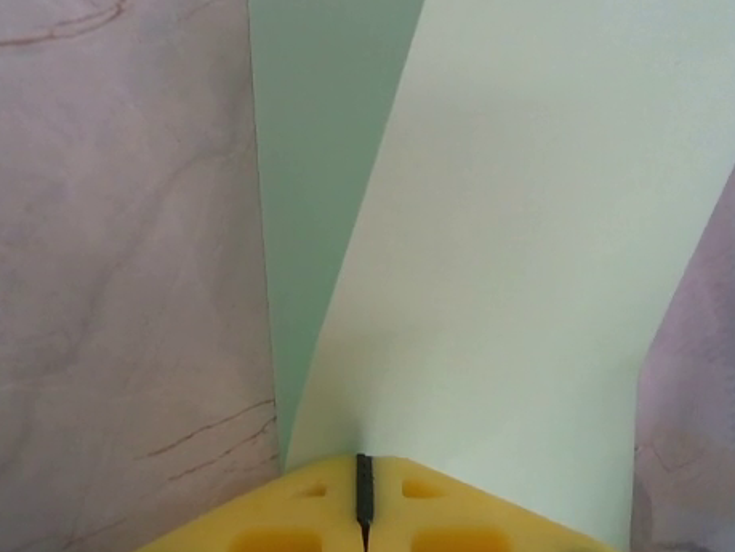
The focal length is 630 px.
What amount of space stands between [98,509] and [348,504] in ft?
0.09

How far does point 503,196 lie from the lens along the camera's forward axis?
0.11 metres

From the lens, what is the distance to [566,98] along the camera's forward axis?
0.12m

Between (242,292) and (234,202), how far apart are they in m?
0.01

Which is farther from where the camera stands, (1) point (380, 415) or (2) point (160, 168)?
(1) point (380, 415)

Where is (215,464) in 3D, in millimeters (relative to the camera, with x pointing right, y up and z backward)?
(-20, -24, -81)

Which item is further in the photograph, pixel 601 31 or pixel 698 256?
pixel 698 256

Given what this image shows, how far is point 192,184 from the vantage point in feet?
0.25

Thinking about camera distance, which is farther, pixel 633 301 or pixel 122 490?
pixel 633 301

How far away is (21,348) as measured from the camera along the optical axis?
6.5 centimetres

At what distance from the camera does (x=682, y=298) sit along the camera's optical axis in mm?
167

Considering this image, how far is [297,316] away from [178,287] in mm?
18

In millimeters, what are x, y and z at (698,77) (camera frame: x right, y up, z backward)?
(87, 52, -163)

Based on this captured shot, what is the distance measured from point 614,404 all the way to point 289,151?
4.15 inches

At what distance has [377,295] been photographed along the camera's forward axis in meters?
0.10

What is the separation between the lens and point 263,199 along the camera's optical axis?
0.08 m

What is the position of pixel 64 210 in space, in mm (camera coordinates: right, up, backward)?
(-32, 7, -66)

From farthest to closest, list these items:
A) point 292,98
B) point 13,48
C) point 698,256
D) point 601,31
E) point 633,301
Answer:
1. point 698,256
2. point 633,301
3. point 601,31
4. point 292,98
5. point 13,48

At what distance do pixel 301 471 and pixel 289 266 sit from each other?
0.03 meters

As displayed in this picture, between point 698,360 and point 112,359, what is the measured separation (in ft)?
0.54

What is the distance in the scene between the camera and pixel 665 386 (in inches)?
6.50

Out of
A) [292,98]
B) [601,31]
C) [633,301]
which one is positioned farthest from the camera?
[633,301]

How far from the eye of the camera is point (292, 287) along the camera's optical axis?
0.09m
